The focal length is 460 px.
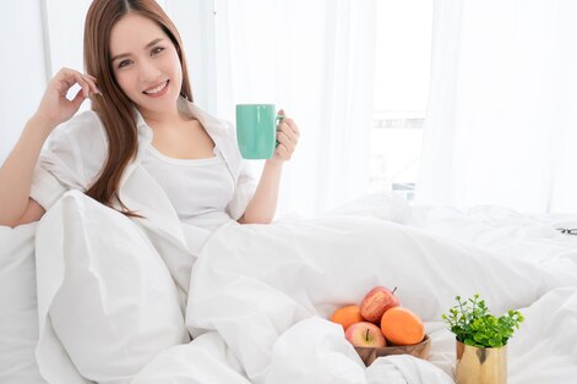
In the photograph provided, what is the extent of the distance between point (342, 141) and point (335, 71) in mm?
431

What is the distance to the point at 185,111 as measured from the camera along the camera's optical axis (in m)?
1.46

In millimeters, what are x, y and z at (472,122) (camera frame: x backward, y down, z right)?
(-2859, -429, 1145)

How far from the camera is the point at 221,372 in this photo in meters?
0.70

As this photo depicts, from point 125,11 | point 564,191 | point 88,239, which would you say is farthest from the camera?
point 564,191

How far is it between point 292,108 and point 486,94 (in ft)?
3.96

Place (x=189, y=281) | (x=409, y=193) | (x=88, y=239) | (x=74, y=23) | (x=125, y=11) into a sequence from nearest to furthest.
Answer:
(x=88, y=239) → (x=189, y=281) → (x=125, y=11) → (x=74, y=23) → (x=409, y=193)

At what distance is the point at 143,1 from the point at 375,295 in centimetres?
93

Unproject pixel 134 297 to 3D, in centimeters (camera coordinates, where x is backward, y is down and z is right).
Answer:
(-77, 18, -26)

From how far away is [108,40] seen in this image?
3.78 feet

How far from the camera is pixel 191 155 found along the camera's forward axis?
132 cm

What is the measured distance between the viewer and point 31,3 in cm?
117

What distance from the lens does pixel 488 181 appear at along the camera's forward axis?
2.89 metres

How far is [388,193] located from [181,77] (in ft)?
2.70

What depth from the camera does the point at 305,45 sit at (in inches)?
113

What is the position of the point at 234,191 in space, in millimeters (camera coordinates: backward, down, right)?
(-1405, -1, -166)

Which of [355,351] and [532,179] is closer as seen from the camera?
[355,351]

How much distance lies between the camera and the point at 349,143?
114 inches

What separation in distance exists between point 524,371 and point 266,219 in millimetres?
833

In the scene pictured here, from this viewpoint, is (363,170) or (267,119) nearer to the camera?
(267,119)

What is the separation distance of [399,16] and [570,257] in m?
2.22

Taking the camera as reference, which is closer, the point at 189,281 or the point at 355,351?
the point at 355,351

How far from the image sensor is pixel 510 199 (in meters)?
2.88
